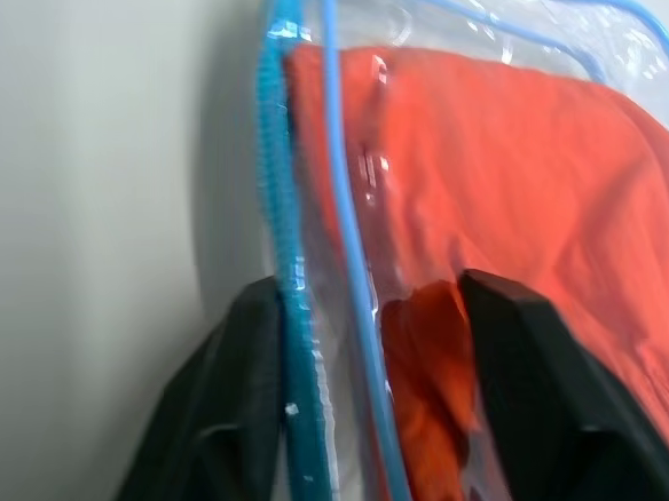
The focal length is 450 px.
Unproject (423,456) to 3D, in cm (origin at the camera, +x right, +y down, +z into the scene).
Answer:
(1.7, 3.9, 8.6)

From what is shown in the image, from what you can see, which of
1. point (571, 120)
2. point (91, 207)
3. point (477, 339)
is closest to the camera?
point (477, 339)

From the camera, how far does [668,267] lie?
13.6cm

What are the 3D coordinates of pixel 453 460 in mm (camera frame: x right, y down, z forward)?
(23, 40, 86)

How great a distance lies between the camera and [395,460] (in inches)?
3.32

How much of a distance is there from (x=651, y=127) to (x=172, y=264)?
16.9 cm

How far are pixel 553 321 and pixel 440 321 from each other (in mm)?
25

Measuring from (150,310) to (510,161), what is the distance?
104 mm

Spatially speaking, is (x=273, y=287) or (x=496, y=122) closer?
(x=273, y=287)

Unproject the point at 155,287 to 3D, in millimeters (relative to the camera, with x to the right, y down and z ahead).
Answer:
(-43, 9, 109)

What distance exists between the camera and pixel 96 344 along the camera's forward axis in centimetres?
10.0

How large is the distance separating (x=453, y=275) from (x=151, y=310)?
0.07 m

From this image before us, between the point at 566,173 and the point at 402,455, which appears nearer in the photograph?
the point at 402,455

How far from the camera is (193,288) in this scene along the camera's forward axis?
0.11 meters

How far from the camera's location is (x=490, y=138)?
129 mm

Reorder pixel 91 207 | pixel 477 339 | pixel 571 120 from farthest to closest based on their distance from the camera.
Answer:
pixel 571 120 > pixel 91 207 > pixel 477 339

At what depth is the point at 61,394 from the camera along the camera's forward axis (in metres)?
0.09

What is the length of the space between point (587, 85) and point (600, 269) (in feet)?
0.24

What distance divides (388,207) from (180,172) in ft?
0.19

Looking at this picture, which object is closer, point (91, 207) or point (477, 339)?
point (477, 339)

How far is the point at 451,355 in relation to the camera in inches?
3.59

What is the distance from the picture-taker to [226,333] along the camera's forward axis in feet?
0.24

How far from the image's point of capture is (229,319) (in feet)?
0.25
